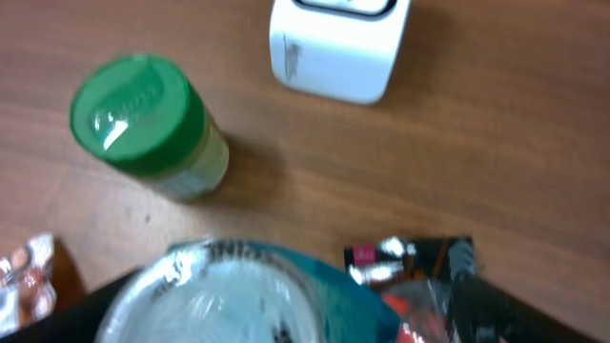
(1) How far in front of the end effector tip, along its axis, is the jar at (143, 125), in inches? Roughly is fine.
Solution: ~3 in
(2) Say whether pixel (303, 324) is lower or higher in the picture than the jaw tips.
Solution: lower
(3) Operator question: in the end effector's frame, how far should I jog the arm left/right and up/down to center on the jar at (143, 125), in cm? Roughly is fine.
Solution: 8 cm left, 3 cm up
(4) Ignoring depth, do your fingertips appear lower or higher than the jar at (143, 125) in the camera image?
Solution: lower
